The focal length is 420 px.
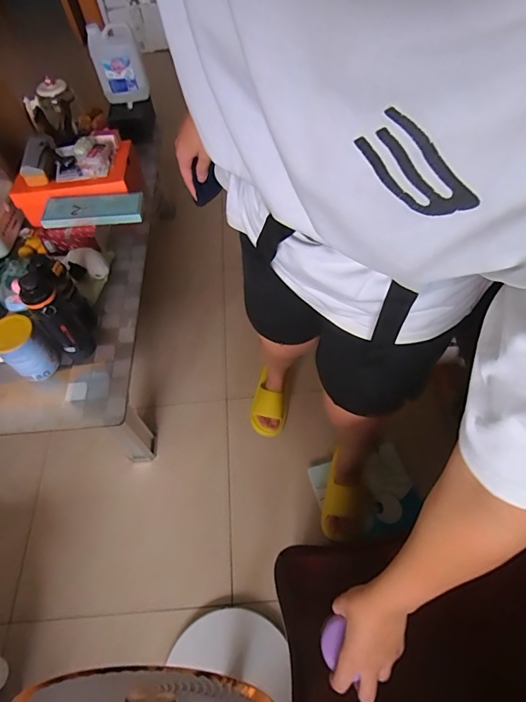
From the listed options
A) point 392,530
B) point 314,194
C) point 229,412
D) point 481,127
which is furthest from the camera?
point 229,412

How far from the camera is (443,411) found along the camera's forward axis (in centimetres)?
129.7

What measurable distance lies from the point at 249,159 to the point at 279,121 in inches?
3.15

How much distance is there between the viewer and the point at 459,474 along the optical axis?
328mm

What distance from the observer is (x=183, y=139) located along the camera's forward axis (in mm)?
630

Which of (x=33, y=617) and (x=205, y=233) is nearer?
(x=33, y=617)

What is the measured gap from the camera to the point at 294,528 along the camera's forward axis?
1.197 metres

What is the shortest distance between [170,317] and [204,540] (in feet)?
2.611

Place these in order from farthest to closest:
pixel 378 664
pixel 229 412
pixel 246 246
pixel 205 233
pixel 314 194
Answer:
pixel 205 233 → pixel 229 412 → pixel 246 246 → pixel 378 664 → pixel 314 194

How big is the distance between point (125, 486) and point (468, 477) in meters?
1.182

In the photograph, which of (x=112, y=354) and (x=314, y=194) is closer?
(x=314, y=194)

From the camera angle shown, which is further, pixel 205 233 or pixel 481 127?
pixel 205 233

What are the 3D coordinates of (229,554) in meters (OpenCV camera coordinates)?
(-0.094, 0.573, 1.183)

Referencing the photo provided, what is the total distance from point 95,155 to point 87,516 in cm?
107.4

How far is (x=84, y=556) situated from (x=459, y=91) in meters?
1.356

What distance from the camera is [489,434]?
26.9 centimetres

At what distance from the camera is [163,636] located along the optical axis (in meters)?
1.059

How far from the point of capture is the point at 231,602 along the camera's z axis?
3.615 feet

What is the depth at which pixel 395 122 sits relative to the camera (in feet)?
0.704

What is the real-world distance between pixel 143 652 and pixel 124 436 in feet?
1.904

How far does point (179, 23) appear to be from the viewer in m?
0.298

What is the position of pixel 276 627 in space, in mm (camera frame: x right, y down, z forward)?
(34, 698, 1063)

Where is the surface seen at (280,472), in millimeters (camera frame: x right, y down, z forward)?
(54, 375, 1293)
